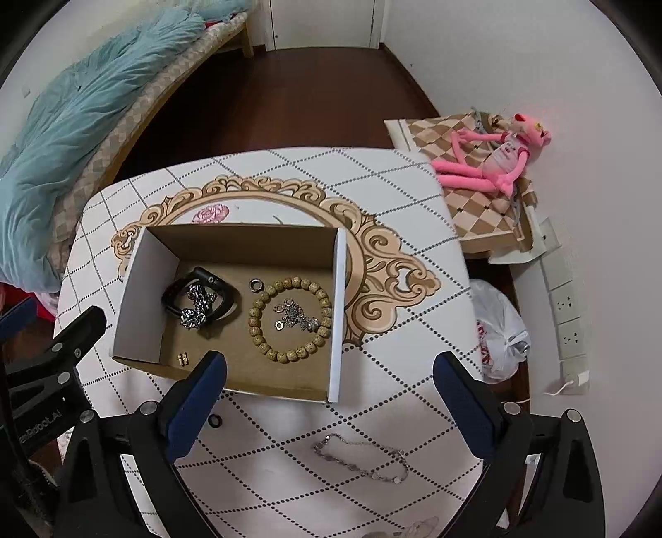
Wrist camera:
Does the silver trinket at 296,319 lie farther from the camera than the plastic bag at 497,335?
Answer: no
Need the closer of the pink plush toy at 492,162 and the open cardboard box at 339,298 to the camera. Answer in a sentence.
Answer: Looking at the pink plush toy at 492,162 and the open cardboard box at 339,298, the camera sits closer to the open cardboard box.
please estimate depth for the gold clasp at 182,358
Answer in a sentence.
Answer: The estimated depth of the gold clasp at 182,358 from the camera is 21.2 centimeters.
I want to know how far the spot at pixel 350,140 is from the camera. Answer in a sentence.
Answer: The spot at pixel 350,140 sits 94.4 centimeters from the camera.
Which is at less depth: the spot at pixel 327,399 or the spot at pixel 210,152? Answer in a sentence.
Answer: Comparing how far the spot at pixel 327,399 and the spot at pixel 210,152 are from the camera, the nearer is the spot at pixel 327,399.
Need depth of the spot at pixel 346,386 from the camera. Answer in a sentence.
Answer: In camera coordinates, the spot at pixel 346,386 has a depth of 21.0 centimeters.
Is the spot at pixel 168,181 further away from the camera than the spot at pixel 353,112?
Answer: no
